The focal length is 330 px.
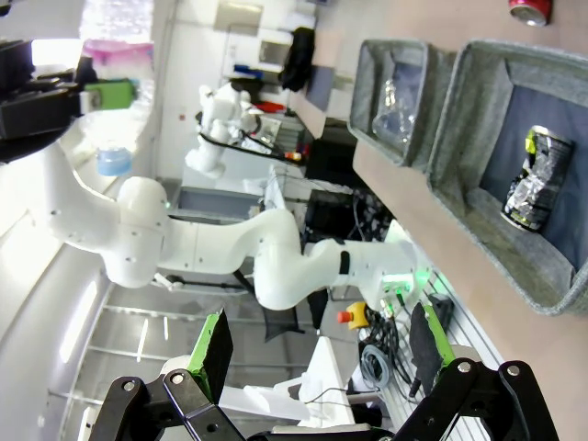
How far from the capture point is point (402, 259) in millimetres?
812

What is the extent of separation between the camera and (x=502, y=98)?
1.211 feet

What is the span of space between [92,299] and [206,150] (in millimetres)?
2274

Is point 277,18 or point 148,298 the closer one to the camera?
point 148,298

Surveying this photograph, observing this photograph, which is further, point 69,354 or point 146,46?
point 69,354

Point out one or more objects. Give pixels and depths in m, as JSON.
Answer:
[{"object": "dark can", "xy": [527, 188], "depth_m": 0.294}]

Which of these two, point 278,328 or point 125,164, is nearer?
point 125,164

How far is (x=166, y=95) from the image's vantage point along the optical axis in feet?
13.811

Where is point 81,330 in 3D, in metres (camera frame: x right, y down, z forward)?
(-1.898, 0.915, 2.533)

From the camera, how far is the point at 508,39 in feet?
1.154

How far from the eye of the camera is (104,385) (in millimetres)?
2292

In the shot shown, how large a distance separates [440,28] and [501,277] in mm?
459

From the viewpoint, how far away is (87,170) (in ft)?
8.422

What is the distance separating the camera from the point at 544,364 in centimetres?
27.9

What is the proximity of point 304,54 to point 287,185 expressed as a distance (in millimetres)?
1183

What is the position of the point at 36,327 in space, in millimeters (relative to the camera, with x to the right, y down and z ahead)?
(-1843, 713, 1859)

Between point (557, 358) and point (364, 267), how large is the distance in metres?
0.539

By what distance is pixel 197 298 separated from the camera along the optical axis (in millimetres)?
3299
